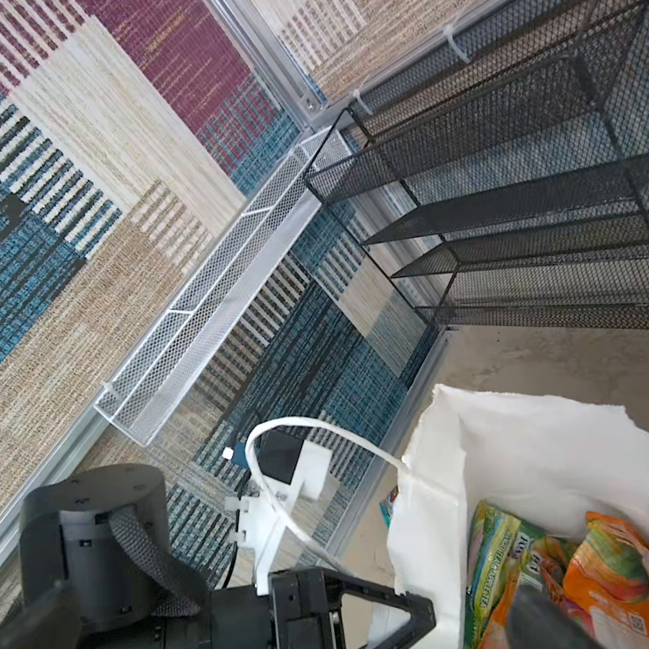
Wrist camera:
L/R of the orange packet at (619,609) w.r.t. gripper ... right
remaining fingertip advance to the orange packet at (619,609) (centimeters) ... 13.3
distance from fingertips to the pale green packet at (494,556) (centimeters) ... 34.5
